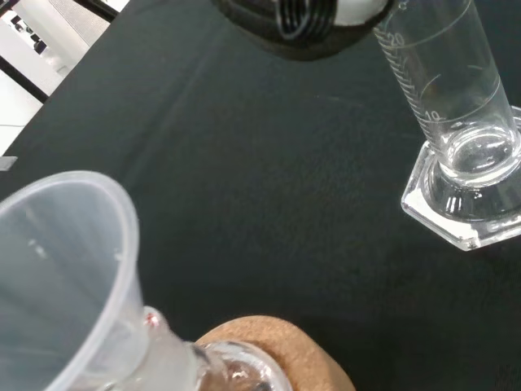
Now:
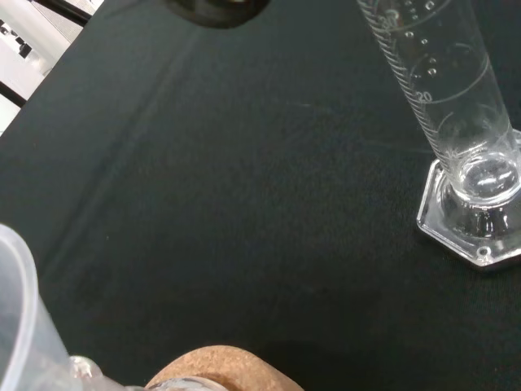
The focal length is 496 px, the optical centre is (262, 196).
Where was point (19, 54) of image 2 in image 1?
[35, 51]
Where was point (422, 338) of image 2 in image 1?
[453, 315]
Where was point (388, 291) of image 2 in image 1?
[419, 272]
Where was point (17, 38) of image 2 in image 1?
[32, 35]
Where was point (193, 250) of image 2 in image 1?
[224, 233]
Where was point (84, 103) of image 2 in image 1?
[112, 94]
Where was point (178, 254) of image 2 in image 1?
[209, 237]
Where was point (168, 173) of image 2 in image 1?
[198, 161]
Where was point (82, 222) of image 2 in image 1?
hidden
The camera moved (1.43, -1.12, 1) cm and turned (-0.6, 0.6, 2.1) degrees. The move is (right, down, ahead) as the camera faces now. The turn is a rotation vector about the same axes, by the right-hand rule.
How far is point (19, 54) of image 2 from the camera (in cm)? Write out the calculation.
Match in image 1: (35, 51)
Lens distortion: small
Without the rotation = (35, 51) rotated by (0.6, -0.6, -2.1) degrees = (23, 53)
Disparity in x = 23 - 19 = 4 px, too small to triangulate
Estimated depth ≈ 310.2 cm
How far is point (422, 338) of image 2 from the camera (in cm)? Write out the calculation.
Match in image 1: (453, 315)
Lens distortion: small
Without the rotation = (453, 315) rotated by (0.6, -0.6, -2.1) degrees = (451, 302)
Disparity in y = 302 - 338 = -36 px
Pixels from centre = 302 - 196 = 106 px
Depth = (focal length * move down - pixels from centre * move ahead) / disparity = (496 * (-1.12) - 106 * 1) / (-36) = (-555.52 - 106) / (-36) = -661.52 / (-36) = 18.4 cm
